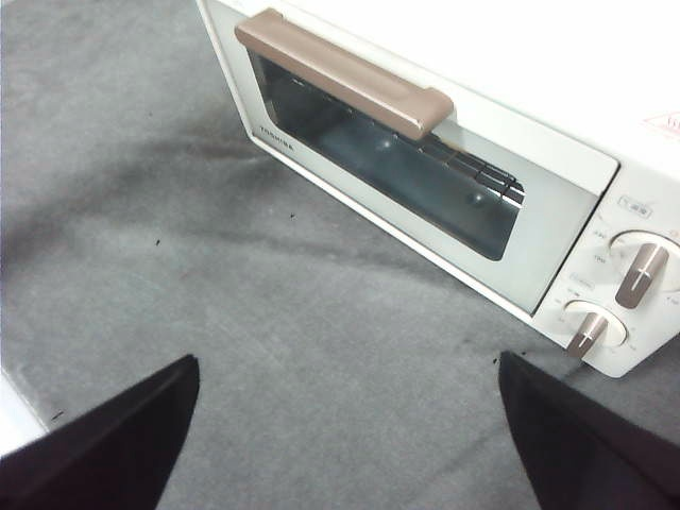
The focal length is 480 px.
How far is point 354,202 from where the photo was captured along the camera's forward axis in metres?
0.418

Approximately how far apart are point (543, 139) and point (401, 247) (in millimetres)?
212

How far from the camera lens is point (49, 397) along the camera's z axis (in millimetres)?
375

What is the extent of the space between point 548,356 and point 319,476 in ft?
0.618

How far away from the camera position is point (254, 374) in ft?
1.219

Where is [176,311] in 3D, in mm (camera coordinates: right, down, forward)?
(-145, 49, 405)

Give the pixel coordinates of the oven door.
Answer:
(425, 159)

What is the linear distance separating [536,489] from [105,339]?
1.247 ft

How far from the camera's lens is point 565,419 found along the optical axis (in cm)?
8.9

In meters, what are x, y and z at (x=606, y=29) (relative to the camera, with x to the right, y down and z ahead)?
(0.123, -0.107, 0.229)

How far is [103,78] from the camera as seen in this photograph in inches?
22.64

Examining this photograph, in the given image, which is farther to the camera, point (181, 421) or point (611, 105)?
point (611, 105)

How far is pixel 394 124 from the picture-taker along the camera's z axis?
23.8cm

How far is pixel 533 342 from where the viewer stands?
366mm

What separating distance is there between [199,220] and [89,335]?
135 millimetres

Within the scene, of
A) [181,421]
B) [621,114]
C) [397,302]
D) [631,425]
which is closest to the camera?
[631,425]

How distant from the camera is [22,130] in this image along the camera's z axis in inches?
21.24

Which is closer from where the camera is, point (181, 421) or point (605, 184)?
point (181, 421)
